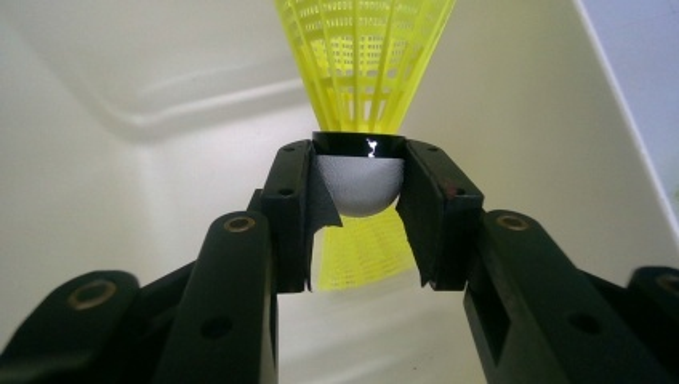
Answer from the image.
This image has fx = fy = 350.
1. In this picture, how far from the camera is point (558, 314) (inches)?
Approx. 2.1 in.
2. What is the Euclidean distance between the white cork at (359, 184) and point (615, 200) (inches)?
Approx. 9.3 in.
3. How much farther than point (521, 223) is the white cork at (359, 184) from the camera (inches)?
Approx. 1.0 in.
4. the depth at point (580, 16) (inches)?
Approx. 10.5 in.
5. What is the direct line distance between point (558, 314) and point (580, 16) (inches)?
Approx. 12.0 in.
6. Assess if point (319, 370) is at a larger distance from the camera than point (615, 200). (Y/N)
N.
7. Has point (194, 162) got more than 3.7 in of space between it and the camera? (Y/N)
Y.
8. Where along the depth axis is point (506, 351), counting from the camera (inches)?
Approx. 2.5 in.
